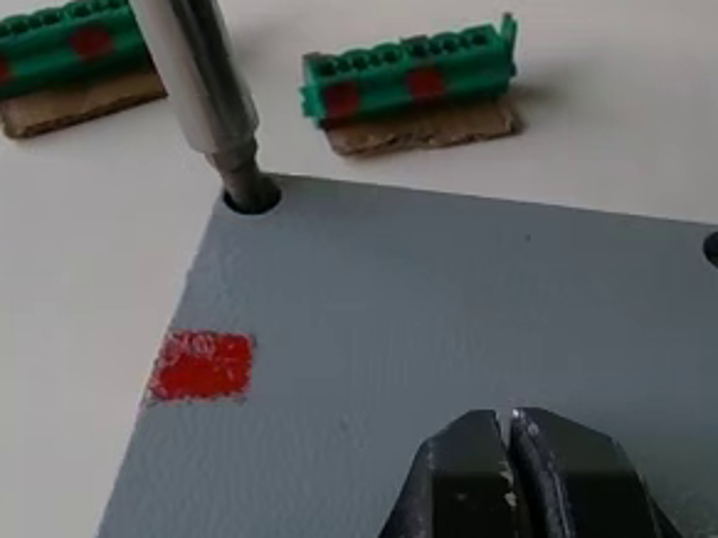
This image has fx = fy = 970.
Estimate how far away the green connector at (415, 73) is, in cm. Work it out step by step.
Real size ≈ 4.6 cm
Edges: (301, 96), (511, 54)
Apparent size = √((511 - 301)² + (96 - 54)²) = 214 px
Depth = focal length × real size / apparent size = 970 × 4.6 / 214 = 20.9 cm
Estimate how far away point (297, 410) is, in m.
0.11
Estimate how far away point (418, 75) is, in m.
0.20
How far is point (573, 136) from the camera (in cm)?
21.2
